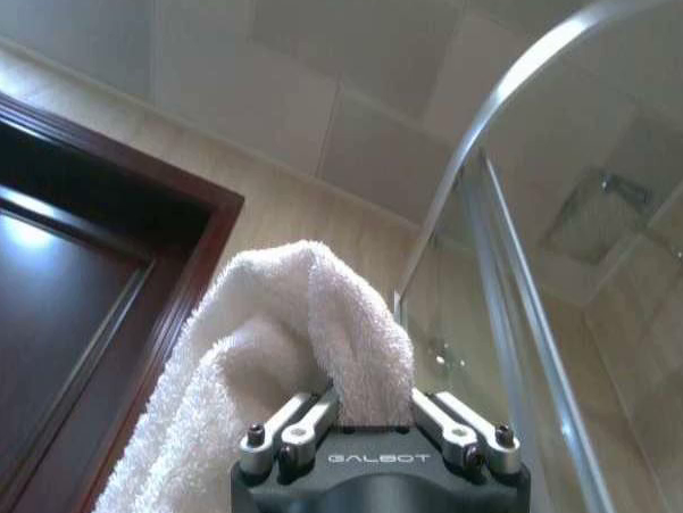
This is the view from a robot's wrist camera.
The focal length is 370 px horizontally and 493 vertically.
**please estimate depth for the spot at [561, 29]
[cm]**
77

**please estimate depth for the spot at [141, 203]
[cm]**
114

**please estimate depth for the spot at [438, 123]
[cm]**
123

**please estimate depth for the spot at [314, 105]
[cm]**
126

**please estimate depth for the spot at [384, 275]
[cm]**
123

